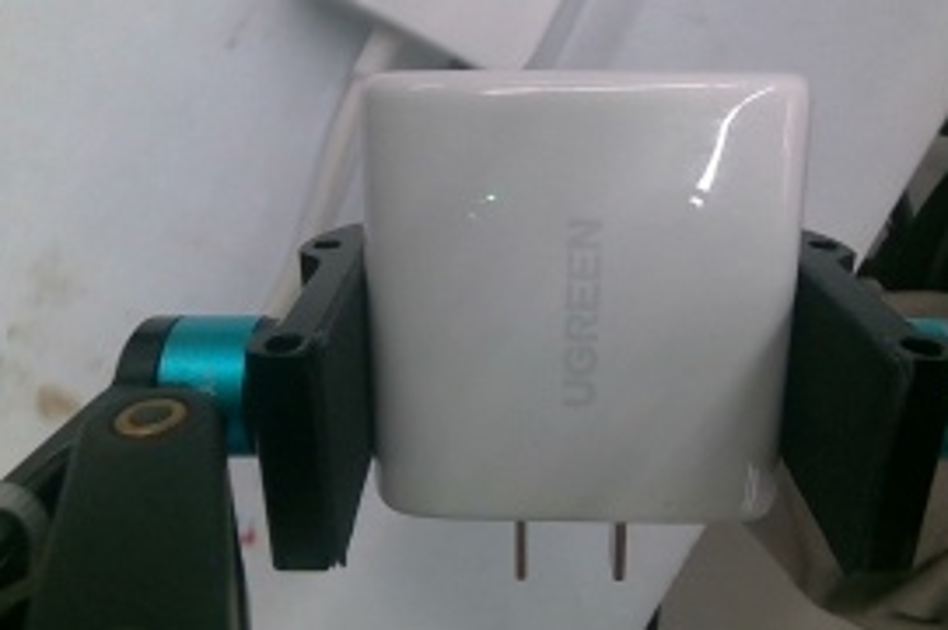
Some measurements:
(1) How wide is the white UGREEN charger seen at <585, 194> from the gripper's point of view? Give it in inches.
Solution: About 2.0 in across.
(2) Checking: how far is the white UGREEN charger seen at <585, 194> from my camera right now? Give it in inches.
Solution: I'd estimate 3.5 in.
